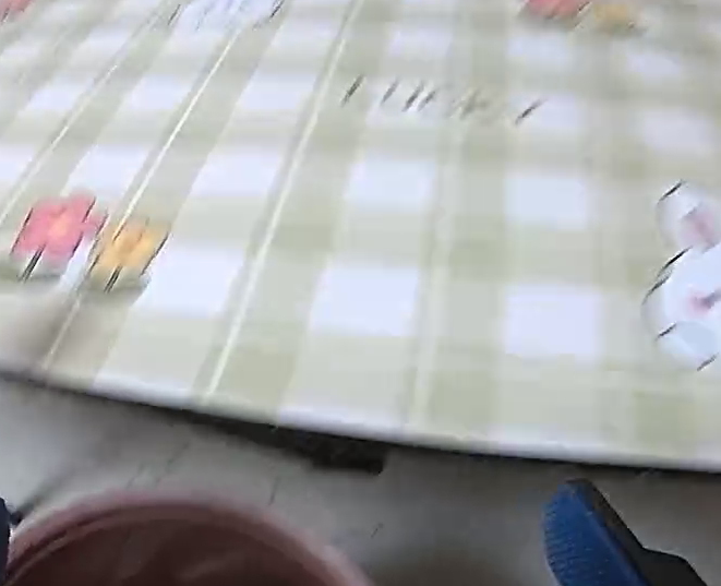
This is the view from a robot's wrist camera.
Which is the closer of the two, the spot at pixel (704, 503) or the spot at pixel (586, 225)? the spot at pixel (586, 225)
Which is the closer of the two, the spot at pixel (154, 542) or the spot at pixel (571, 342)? the spot at pixel (571, 342)
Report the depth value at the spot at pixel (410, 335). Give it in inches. 8.8 in
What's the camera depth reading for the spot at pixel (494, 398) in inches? 8.1 in
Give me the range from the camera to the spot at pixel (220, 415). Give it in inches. 8.2 in
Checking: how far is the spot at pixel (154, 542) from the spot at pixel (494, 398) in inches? 10.4 in
